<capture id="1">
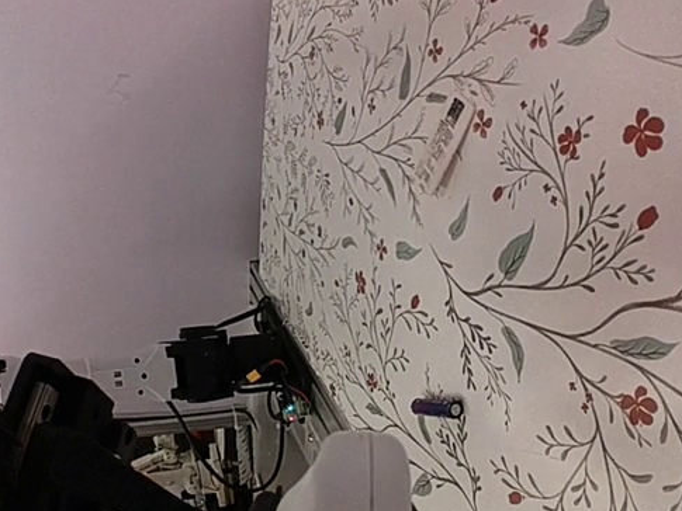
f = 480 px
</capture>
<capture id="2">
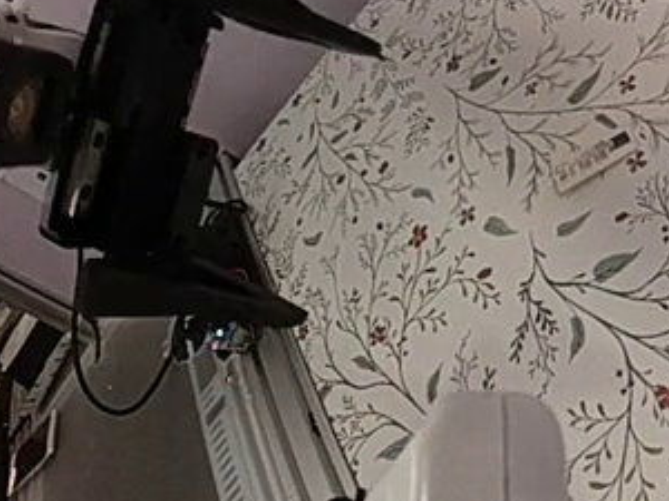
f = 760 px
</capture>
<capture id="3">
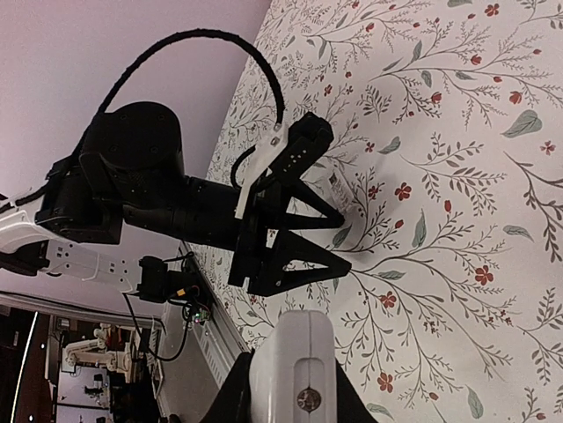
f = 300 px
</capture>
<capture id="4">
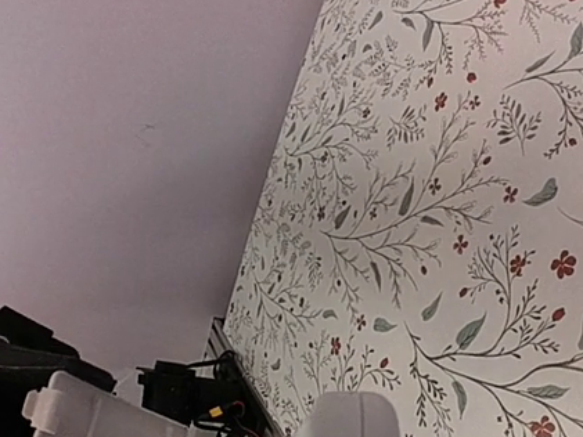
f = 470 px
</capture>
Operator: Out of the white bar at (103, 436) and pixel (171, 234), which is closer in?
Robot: the white bar at (103, 436)
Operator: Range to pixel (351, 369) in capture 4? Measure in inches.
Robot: 16.2 inches
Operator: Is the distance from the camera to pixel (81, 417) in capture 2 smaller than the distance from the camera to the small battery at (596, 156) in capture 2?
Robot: no
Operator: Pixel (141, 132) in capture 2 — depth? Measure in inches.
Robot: 11.1 inches
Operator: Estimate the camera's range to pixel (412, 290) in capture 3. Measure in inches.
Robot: 8.8 inches
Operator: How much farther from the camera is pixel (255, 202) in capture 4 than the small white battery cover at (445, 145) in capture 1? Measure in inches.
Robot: 22.5 inches
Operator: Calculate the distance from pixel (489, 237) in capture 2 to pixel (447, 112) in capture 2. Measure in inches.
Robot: 5.7 inches
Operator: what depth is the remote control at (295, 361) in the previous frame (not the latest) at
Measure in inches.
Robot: 2.4 inches
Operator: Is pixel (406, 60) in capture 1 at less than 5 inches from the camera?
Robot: no
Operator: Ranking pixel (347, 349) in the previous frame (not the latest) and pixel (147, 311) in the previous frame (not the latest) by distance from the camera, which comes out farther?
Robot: pixel (147, 311) in the previous frame (not the latest)
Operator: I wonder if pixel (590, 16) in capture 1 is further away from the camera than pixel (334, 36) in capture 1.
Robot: no
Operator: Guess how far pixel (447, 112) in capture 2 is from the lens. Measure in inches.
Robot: 23.2 inches
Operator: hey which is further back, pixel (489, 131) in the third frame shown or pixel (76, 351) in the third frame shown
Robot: pixel (76, 351) in the third frame shown
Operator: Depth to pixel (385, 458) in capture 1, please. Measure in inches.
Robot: 2.6 inches
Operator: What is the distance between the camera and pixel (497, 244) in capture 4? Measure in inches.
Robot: 11.6 inches
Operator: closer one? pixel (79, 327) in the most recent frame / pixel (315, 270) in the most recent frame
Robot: pixel (315, 270) in the most recent frame
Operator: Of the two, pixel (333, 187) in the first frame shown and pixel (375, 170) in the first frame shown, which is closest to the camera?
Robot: pixel (375, 170) in the first frame shown
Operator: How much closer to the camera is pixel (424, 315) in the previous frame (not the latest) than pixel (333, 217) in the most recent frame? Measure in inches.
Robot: 12.2 inches
